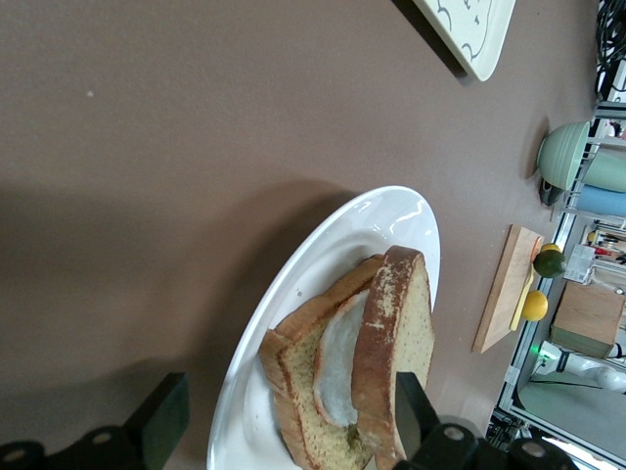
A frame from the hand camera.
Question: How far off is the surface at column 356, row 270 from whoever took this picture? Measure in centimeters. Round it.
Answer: It's 25 centimeters away.

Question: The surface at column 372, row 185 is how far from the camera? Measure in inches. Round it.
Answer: 10 inches, roughly.

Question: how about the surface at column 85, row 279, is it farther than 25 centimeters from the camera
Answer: no

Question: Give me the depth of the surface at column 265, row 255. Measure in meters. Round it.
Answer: Maybe 0.20 meters.

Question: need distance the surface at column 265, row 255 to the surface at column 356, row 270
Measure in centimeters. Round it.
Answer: It comes to 8 centimeters.

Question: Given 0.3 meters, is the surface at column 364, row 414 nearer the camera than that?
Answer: yes

